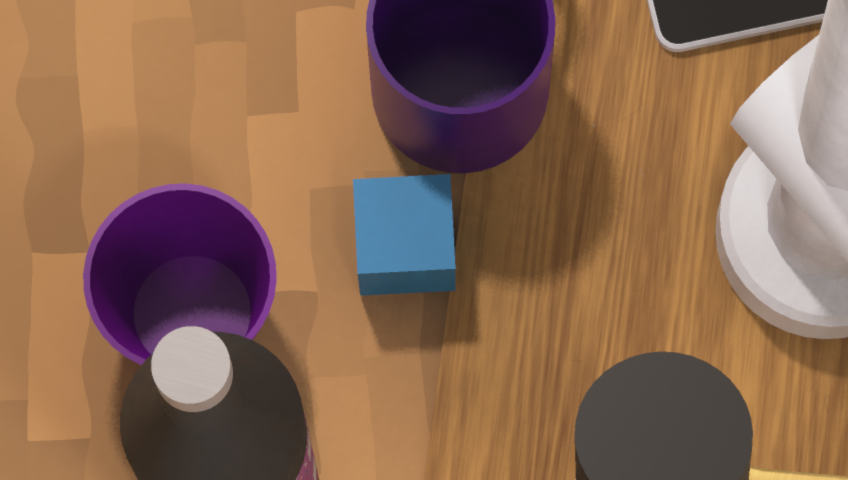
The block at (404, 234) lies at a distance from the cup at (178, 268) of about 0.4 ft.
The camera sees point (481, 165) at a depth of 5.2 ft.
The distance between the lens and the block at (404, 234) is 5.1 ft.
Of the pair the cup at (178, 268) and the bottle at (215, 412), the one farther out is the cup.
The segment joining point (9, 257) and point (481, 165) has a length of 0.7 ft.
